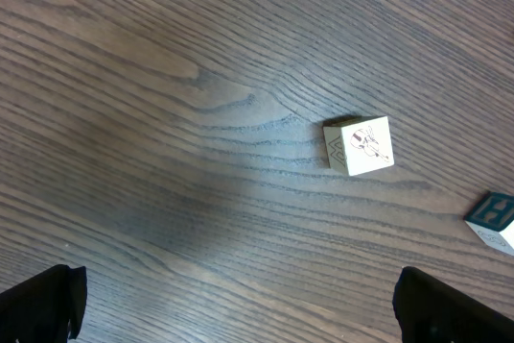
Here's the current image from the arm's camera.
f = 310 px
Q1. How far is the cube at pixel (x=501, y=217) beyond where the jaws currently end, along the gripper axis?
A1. 0.111 metres.

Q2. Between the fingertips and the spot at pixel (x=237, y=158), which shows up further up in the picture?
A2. The spot at pixel (x=237, y=158).

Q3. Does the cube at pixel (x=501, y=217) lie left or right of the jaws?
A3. Right.

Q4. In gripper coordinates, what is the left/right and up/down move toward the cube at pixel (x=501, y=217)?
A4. Right: 0.193 metres and down: 0.051 metres.

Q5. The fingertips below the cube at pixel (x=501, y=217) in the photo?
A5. Yes.

